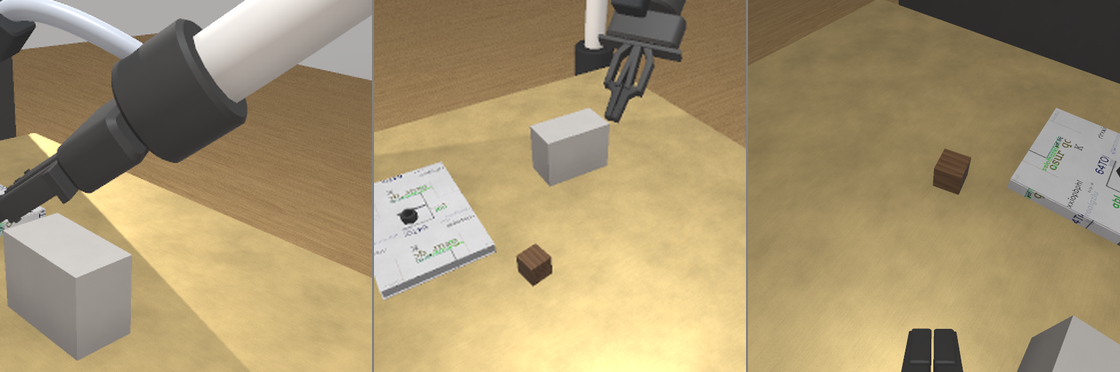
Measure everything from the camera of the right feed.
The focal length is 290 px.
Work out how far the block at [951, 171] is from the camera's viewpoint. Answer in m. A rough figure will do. 0.28 metres
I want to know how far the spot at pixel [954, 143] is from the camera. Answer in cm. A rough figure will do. 34 centimetres
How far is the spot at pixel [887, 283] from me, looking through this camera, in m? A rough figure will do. 0.24 metres
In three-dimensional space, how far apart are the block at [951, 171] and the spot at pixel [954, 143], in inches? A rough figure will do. 3 inches
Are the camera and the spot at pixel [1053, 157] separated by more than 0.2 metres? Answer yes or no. Yes
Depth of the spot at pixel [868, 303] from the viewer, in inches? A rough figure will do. 9 inches
